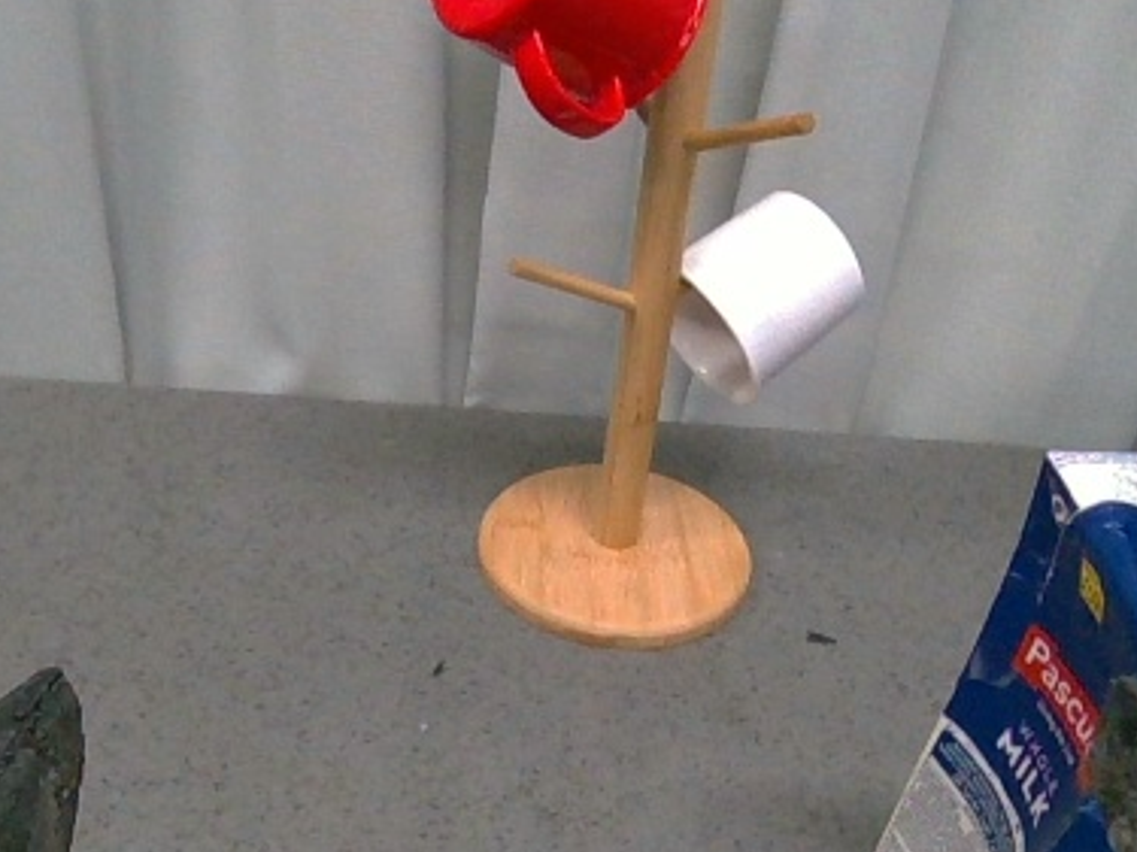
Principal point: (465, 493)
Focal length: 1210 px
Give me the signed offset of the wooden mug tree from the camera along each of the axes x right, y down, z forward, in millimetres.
(69, 28, 576)
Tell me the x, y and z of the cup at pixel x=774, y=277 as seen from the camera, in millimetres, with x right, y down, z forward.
(128, -90, 502)
